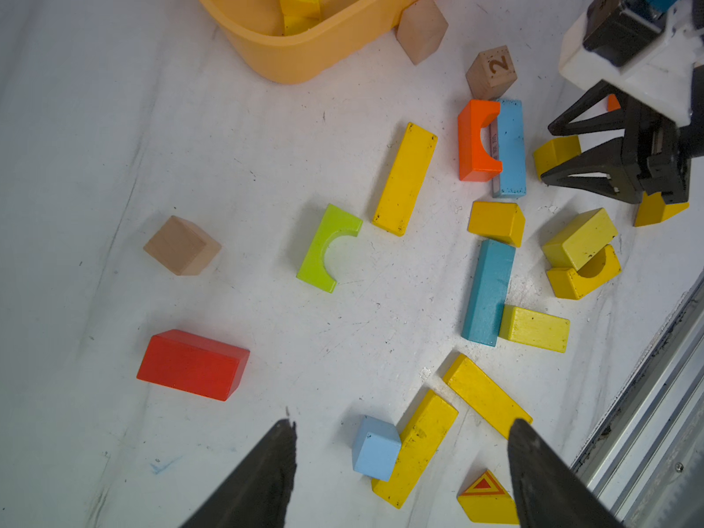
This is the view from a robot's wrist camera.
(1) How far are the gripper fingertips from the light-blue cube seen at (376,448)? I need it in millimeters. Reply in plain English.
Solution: Roughly 162 mm.
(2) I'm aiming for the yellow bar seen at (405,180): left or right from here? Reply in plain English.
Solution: Should be right.
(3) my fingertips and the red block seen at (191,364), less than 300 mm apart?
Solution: yes
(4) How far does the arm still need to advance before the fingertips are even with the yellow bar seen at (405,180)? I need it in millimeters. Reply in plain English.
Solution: The yellow bar seen at (405,180) is 200 mm ahead.
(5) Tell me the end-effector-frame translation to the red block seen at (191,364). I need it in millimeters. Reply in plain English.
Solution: Measured from the fingertips in the tool frame, the red block seen at (191,364) lies 142 mm left, 64 mm down and 93 mm forward.
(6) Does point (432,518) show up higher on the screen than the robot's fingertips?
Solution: No.
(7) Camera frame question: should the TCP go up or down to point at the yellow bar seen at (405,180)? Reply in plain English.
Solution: Up in the wrist-cam view.
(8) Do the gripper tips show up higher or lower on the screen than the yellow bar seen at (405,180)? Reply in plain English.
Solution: In the frame, the gripper tips appear lower than the yellow bar seen at (405,180).
